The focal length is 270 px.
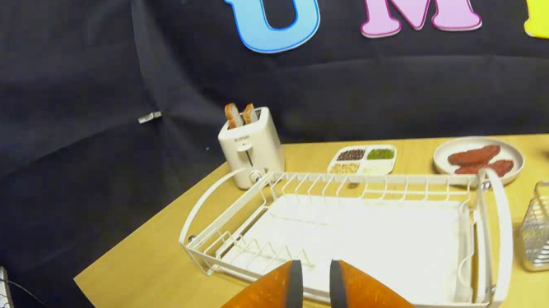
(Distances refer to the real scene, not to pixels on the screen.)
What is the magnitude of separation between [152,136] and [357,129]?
0.764 m

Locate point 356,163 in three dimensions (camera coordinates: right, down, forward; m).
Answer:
(0.189, 0.024, 0.601)

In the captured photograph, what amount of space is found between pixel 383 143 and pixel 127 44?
1.013 meters

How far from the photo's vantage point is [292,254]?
1.291 ft

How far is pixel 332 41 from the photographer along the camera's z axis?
27.06 inches

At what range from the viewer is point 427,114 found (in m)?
0.667

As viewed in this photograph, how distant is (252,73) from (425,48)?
1.751 feet

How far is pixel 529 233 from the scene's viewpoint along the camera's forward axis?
21.5 centimetres

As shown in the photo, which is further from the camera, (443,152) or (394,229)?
(443,152)

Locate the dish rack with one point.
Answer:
(500, 233)

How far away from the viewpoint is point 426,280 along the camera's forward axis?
0.845 ft

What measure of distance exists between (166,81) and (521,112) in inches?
48.66

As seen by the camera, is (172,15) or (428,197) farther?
(172,15)

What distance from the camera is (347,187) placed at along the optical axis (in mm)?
535

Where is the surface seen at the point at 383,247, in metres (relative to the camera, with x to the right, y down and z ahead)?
(0.152, 0.157, 0.345)

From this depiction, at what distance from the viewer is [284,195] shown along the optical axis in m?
0.556

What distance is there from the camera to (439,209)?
14.79 inches

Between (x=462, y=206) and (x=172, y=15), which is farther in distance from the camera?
(x=172, y=15)
